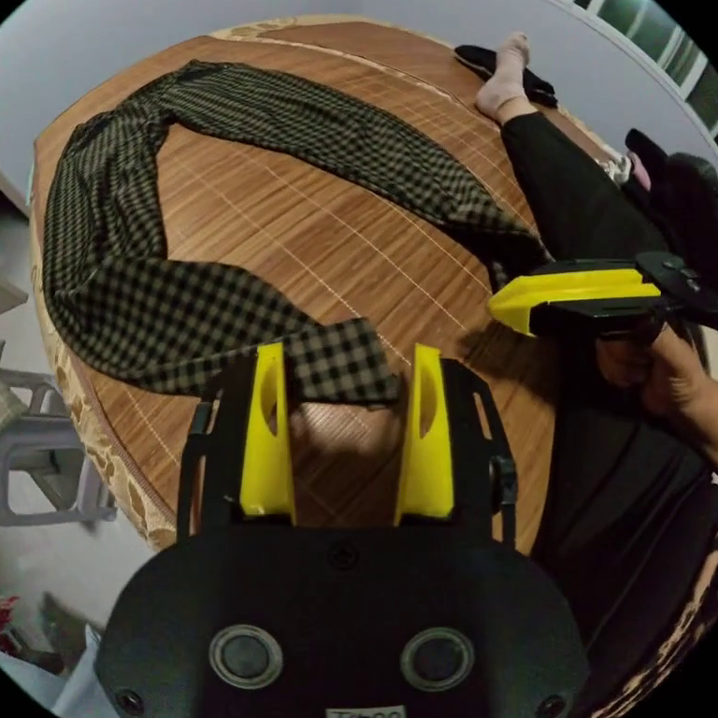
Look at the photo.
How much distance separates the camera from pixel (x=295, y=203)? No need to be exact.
It's 31 centimetres away.
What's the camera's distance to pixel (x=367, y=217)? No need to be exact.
Roughly 32 centimetres from the viewpoint.
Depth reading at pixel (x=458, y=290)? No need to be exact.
The camera is 31 centimetres from pixel (x=458, y=290).
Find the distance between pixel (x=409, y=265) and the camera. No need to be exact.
Depth: 31 centimetres.
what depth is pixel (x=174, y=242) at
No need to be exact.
Pixel (x=174, y=242) sits about 27 centimetres away.
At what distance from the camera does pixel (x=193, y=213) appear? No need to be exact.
Pixel (x=193, y=213) sits about 28 centimetres away.
